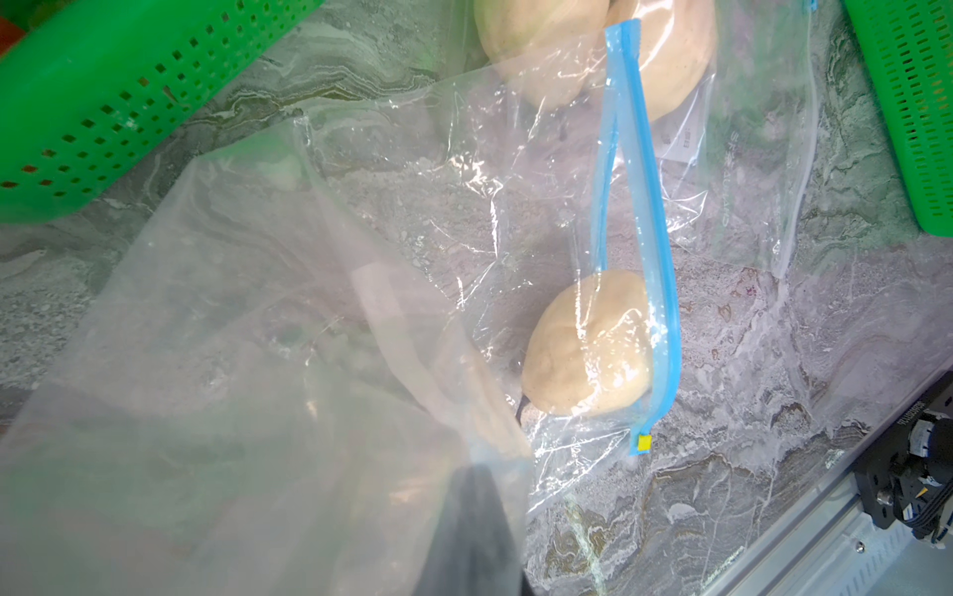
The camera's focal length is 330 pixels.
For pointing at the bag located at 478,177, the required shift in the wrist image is up.
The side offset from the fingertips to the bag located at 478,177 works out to 0.3 centimetres to the right.
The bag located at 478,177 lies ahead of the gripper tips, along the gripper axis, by 16.0 centimetres.
